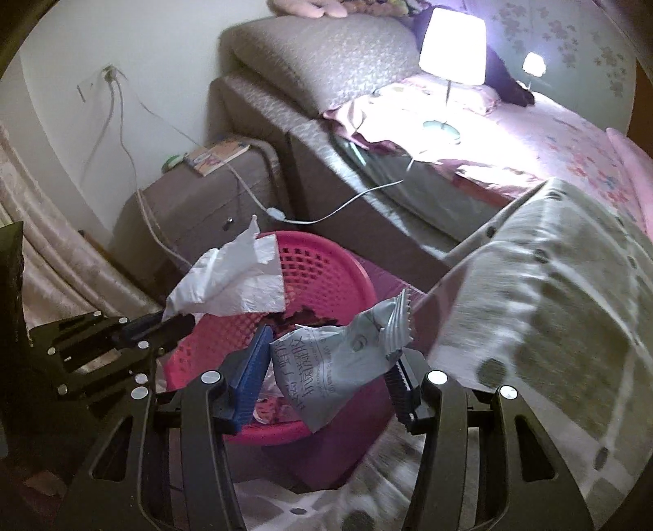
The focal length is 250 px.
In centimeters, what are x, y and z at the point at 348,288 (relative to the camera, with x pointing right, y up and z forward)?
(2.3, -1.9, 24.1)

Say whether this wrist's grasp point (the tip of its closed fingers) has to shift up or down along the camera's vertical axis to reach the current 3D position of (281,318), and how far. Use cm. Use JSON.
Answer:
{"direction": "down", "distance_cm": 3.0}

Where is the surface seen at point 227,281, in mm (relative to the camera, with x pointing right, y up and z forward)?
(-60, -8, 148)

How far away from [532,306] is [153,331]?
23.6 centimetres

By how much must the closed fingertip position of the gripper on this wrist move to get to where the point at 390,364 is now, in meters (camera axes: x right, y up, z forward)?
(0.021, 0.005, -0.051)

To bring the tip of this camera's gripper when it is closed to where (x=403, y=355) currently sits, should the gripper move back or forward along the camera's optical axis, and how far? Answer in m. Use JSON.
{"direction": "back", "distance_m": 0.044}

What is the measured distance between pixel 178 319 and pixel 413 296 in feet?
1.129

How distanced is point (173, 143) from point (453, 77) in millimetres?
952

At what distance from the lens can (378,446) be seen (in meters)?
0.112

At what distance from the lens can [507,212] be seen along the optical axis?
0.266 m

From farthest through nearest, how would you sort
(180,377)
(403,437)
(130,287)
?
(130,287) → (180,377) → (403,437)

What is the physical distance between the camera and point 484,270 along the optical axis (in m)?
0.157

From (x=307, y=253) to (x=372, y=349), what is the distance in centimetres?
19.2

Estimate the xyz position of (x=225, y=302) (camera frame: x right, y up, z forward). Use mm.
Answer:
(-62, -21, 150)

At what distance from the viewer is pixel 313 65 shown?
60.0 centimetres

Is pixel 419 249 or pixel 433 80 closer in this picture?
pixel 419 249

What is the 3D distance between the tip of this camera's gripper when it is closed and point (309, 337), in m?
0.028

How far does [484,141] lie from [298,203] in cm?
65.7

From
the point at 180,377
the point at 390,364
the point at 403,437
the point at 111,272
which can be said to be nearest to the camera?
the point at 390,364

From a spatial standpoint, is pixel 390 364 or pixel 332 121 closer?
pixel 390 364

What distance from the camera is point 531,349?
99mm

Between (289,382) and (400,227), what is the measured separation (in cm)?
57.3

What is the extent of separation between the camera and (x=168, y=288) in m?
1.001

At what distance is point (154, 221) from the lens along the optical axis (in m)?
0.582

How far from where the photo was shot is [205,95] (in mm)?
724

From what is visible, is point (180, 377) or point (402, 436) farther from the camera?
point (180, 377)

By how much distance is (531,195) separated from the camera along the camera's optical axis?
0.212 meters
